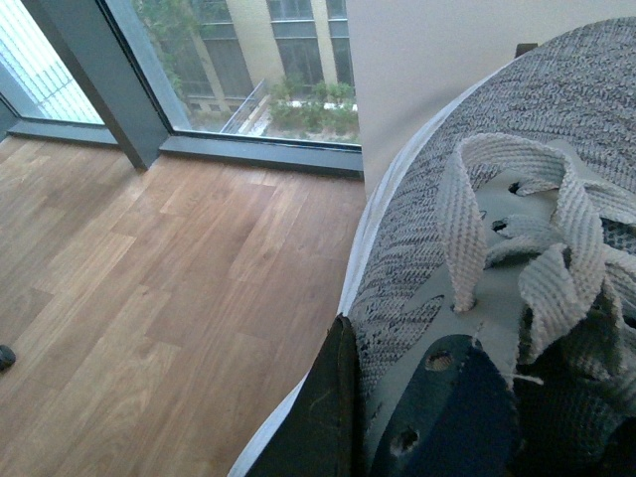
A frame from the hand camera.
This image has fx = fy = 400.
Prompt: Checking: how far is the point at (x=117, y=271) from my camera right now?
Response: It's roughly 1.090m from the lens.

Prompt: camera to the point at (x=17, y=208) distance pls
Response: About 1.376m from the camera.

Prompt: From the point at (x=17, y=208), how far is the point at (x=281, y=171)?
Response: About 0.950m.

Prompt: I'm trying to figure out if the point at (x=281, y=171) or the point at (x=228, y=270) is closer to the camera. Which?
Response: The point at (x=228, y=270).

